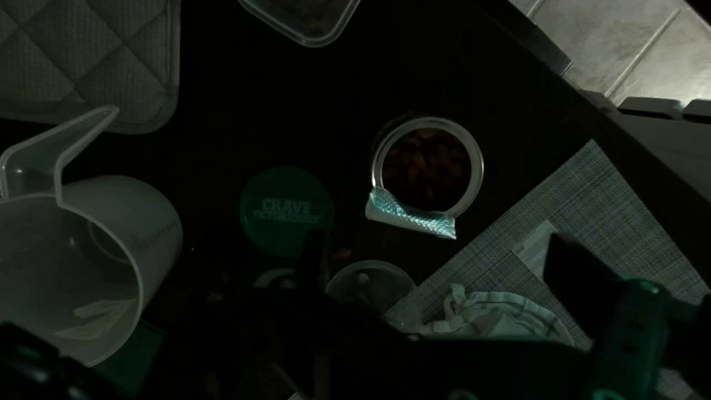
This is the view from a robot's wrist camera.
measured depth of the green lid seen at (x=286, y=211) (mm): 377
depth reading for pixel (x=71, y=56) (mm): 318
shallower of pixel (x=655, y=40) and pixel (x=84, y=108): pixel (x=84, y=108)
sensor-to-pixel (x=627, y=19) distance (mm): 1010
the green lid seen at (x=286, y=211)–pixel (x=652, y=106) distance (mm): 928
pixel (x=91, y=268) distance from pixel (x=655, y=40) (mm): 1275
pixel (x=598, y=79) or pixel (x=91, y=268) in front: pixel (x=91, y=268)
